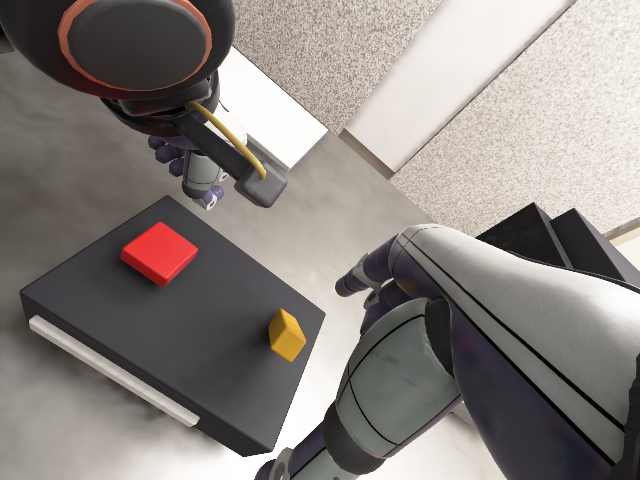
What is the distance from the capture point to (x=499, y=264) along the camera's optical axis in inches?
2.90

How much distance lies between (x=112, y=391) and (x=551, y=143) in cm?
136.1

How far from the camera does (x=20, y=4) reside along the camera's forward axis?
2.94 inches

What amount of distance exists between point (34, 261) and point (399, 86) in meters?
1.187

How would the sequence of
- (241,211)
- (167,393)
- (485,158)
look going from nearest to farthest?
1. (167,393)
2. (241,211)
3. (485,158)

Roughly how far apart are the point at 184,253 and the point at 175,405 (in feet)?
0.327

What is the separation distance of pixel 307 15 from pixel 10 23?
1227 millimetres

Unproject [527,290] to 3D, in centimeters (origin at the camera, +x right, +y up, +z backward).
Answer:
(4.3, -1.0, -6.0)

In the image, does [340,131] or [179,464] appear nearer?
[179,464]

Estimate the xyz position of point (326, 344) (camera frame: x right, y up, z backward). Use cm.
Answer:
(0.8, -12.6, -35.3)

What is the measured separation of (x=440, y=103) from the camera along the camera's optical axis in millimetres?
1101

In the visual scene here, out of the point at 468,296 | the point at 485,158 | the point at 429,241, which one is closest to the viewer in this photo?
the point at 468,296

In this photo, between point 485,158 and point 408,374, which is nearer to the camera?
point 408,374

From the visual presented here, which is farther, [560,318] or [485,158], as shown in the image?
[485,158]

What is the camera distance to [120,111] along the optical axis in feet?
0.510

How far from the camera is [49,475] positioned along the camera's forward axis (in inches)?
7.18

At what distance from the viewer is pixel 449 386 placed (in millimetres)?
72

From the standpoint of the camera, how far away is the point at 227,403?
19.2 centimetres

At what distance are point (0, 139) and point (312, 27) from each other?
108.1 cm

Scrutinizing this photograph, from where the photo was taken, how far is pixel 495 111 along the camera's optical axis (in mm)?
1041

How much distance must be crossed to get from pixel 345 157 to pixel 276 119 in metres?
0.181

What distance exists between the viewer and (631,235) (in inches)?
45.37

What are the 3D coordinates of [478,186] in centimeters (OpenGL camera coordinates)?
(65.4, 22.1, -120.8)
